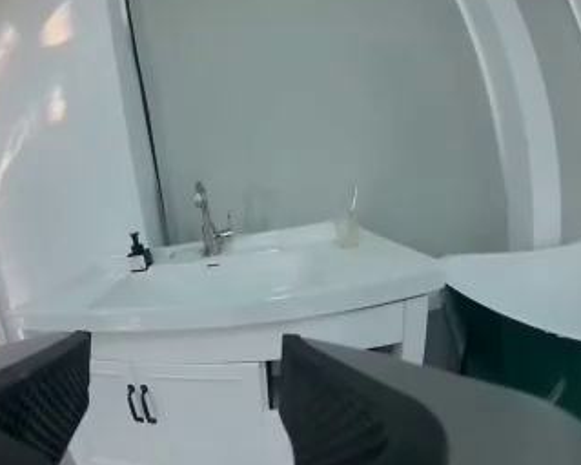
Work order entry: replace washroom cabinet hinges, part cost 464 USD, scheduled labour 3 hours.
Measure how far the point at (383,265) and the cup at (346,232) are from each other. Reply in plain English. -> As the crow flies, the point at (383,265) to the cup at (346,232) is 21.3 centimeters.
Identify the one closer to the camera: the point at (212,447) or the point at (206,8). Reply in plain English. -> Weighing the point at (212,447) against the point at (206,8) for camera distance, the nearer is the point at (212,447).
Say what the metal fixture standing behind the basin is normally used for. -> Dispensing water
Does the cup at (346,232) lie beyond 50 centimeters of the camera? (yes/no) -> Yes
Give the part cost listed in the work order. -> 464 USD
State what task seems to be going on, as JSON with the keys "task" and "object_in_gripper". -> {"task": "unclear; the open gripper is facing a sink vanity", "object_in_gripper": null}
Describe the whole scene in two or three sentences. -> A white bathroom-style vanity with a built-in basin stands against a pale grey wall, with a metal faucet, a small dark pump bottle and a holder with a thin stick-like item in it on top. Below the counter are white cabinet doors with black handles. Two dark gripper fingers reach in from the bottom of the view, and a white curved surface with something dark green beneath it is at the right.
